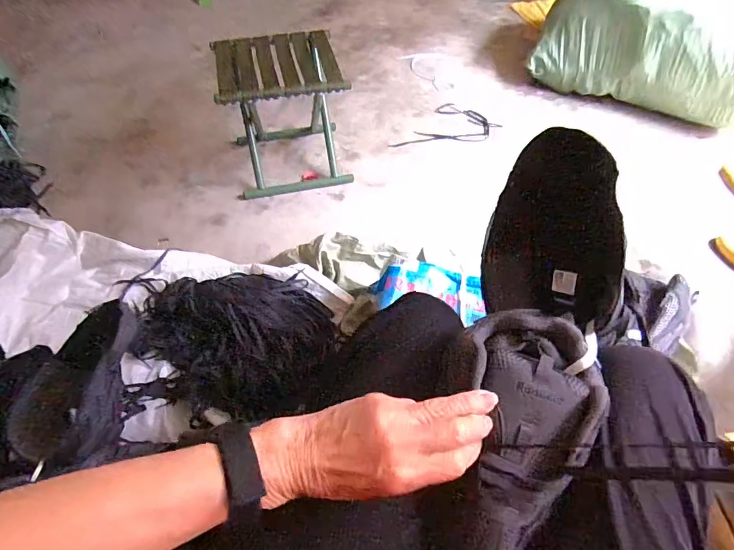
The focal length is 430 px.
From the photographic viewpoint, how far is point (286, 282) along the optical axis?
918 millimetres

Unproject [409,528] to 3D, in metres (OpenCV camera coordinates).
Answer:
(0.034, 0.205, 0.345)

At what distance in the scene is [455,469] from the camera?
0.288 metres

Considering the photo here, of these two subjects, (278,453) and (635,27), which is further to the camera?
(635,27)

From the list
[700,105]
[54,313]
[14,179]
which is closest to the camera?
[54,313]

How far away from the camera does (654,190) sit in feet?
3.881

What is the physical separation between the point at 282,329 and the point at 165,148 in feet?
2.511

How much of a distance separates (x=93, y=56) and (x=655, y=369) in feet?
6.491

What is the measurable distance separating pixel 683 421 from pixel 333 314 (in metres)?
0.615

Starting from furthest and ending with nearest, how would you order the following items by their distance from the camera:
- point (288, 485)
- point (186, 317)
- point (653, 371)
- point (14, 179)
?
point (14, 179) > point (186, 317) > point (653, 371) > point (288, 485)

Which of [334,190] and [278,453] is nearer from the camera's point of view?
[278,453]

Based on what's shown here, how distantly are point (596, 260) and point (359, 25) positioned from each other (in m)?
1.666

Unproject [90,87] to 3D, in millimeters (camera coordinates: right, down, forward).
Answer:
(-937, -636, 1448)

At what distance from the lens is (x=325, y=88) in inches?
39.11

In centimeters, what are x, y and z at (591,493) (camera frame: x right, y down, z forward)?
(17.8, 17.3, 33.8)

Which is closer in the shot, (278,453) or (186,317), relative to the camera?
(278,453)

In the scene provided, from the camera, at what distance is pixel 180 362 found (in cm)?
83.3

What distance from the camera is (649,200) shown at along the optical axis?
1.172 metres

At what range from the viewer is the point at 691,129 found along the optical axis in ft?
4.744

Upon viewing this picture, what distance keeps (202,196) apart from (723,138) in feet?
5.373

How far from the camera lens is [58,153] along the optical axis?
1.286m

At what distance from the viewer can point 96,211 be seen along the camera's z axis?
1098mm

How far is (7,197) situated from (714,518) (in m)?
1.651
